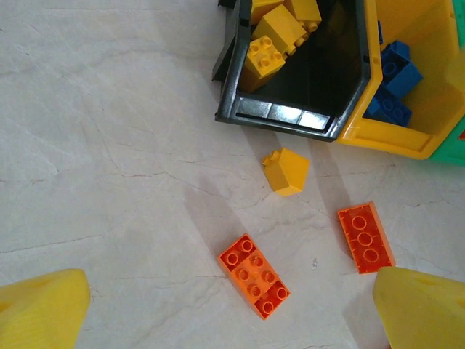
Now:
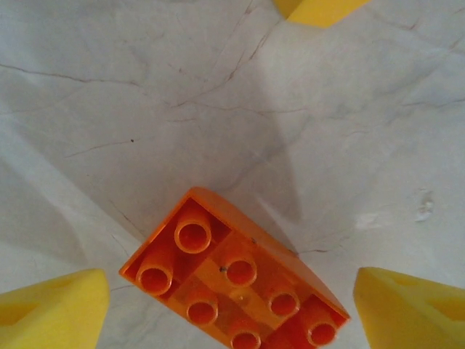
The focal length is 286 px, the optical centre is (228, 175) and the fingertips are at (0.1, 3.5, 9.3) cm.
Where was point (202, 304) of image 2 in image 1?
[244, 273]
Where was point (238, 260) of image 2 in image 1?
[258, 257]
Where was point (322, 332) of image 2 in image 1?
[282, 292]
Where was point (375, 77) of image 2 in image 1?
[298, 214]
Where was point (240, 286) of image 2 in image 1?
[259, 265]
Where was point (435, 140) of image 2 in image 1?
[316, 239]
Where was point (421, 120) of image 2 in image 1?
[311, 231]
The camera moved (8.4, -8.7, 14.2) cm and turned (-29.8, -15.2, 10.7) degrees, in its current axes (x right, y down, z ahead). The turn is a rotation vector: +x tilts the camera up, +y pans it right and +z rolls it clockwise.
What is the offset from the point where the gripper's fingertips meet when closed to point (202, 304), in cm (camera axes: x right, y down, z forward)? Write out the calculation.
Same point in image 1: (244, 273)
Lens distortion: small
Corrected for the turn = (244, 273) rotated by (29.8, 15.2, -10.7) degrees = (327, 109)
Shift in y = 109 - 304 = -195 px
Pixels from centre = 109 - 175 = -66 px
Depth = (focal length × move down - pixels from centre × move ahead) / shift = (286 × (-8.7) - (-66) × 14.2) / (-195) = (-2488.2 - (-937.2)) / (-195) = -1551 / (-195) = 8.0 cm
Right of the camera = (x - centre x) × depth / focal length = (202 - 228) × 8.0 / 286 = -0.7 cm
Down from the camera = (y - centre y) × depth / focal length = (304 - 175) × 8.0 / 286 = 3.6 cm
From the fingertips = (right, down, depth) - fingertips = (-0.7, 3.6, 8.0) - (0.1, 3.5, 9.3) = (-0.8, 0.1, -1.3) cm
Is that point where the fingertips would close? yes
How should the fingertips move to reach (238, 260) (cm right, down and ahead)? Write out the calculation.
Same point in image 1: (258, 257)
Lens distortion: small
Corrected for the turn = (258, 257) rotated by (29.8, 15.2, -10.7) degrees = (341, 90)
Shift in y = 90 - 260 = -170 px
Pixels from centre = 90 - 175 = -85 px
Depth = (focal length × move down - pixels from centre × move ahead) / shift = (286 × (-8.7) - (-85) × 14.2) / (-170) = (-2488.2 - (-1207)) / (-170) = -1281.2 / (-170) = 7.5 cm
Right of the camera = (x - centre x) × depth / focal length = (238 - 228) × 7.5 / 286 = 0.3 cm
Down from the camera = (y - centre y) × depth / focal length = (260 - 175) × 7.5 / 286 = 2.2 cm
From the fingertips = (right, down, depth) - fingertips = (0.3, 2.2, 7.5) - (0.1, 3.5, 9.3) = (0.2, -1.3, -1.8) cm
Is that point where the fingertips would close? no
